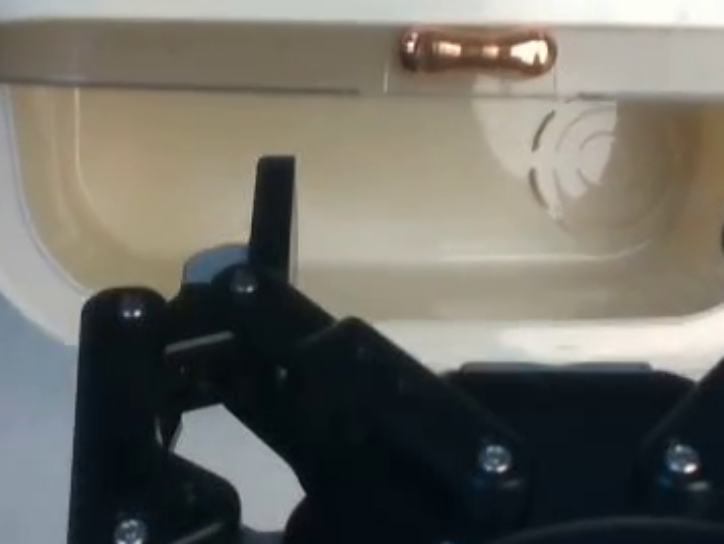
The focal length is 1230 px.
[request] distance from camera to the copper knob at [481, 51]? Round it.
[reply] Roughly 13 inches
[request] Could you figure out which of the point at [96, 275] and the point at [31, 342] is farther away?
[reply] The point at [31, 342]
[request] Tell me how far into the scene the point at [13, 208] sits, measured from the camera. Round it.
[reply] Roughly 18 inches
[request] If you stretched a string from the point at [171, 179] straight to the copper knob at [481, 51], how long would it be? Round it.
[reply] Roughly 12 inches
